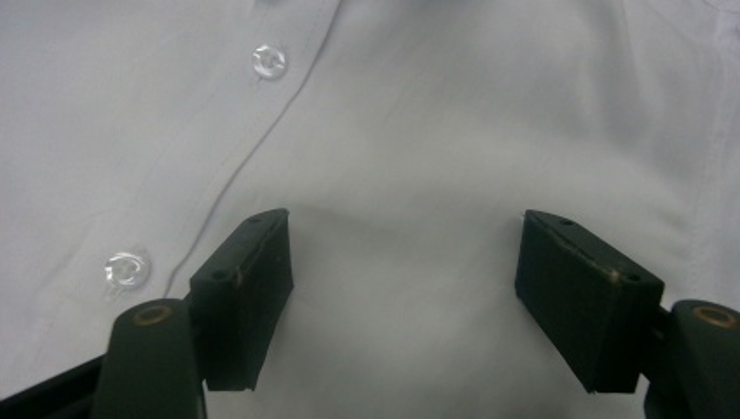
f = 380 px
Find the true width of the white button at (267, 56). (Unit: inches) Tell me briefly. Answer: In reality, the white button at (267, 56) is 0.4 in wide.
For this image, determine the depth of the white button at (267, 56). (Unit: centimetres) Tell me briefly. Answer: From the lens, the white button at (267, 56) is about 12.5 cm away.
